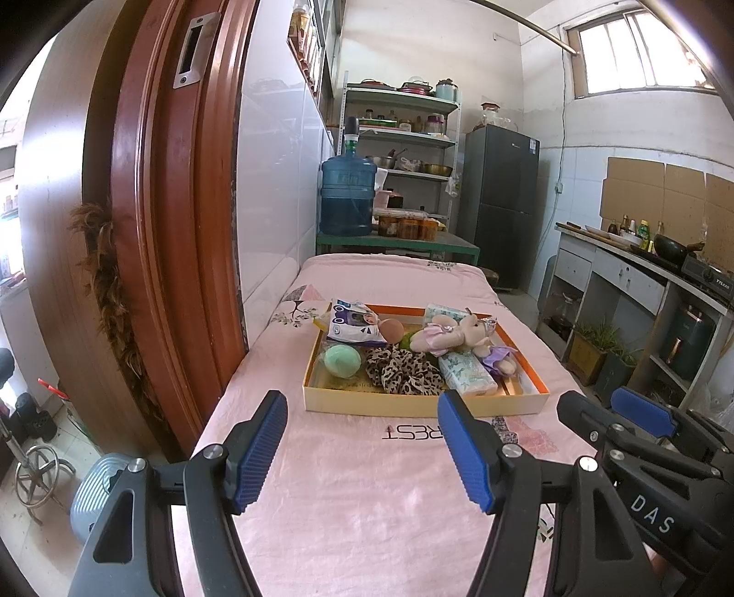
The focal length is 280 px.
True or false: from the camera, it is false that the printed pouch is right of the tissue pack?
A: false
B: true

B: true

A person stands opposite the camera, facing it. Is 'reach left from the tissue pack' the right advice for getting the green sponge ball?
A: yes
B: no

B: no

